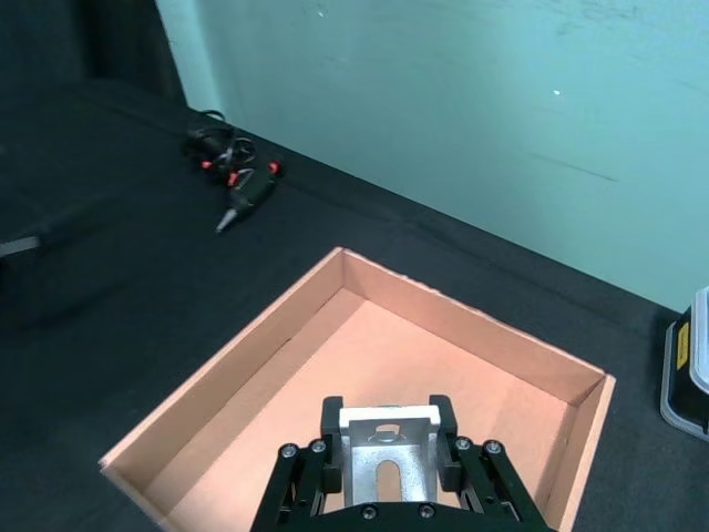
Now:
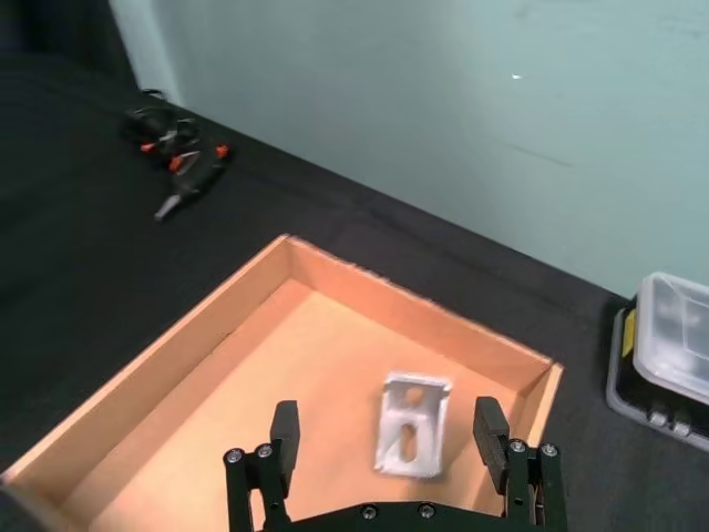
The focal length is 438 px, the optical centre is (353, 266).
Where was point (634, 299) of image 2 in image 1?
[687, 313]
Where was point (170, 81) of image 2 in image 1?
[217, 101]
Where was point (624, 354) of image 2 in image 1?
[678, 366]
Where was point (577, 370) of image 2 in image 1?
[629, 382]
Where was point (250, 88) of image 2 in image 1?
[293, 105]
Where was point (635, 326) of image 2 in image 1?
[689, 339]
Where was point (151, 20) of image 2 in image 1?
[201, 44]
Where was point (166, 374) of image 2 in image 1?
[234, 375]
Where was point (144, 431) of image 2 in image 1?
[214, 428]
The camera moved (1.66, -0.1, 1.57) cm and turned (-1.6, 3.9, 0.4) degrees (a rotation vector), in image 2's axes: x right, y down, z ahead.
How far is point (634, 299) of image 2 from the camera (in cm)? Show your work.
Same point in image 1: (687, 313)
Lens distortion: small
With the camera's turn undone = (687, 313) rotated by (1.6, -3.9, -0.4) degrees = (642, 297)
Parallax in x = 642 - 634 = 8 px, too small to triangulate
Estimated depth ≈ 30.4 cm
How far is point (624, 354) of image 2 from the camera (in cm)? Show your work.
Same point in image 1: (678, 366)
Lens distortion: small
With the camera's turn undone = (678, 366) rotated by (1.6, -3.9, -0.4) degrees = (633, 347)
Parallax in x = 633 - 624 = 9 px, too small to triangulate
Estimated depth ≈ 27.9 cm
